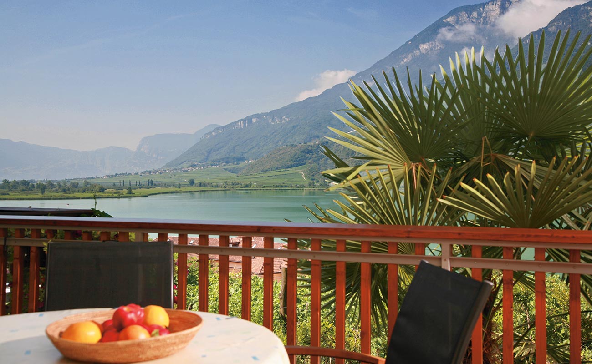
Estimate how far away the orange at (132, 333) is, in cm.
97.9
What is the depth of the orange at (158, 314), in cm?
108.3
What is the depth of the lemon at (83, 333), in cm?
99.2
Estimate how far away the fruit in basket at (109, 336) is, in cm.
98.8
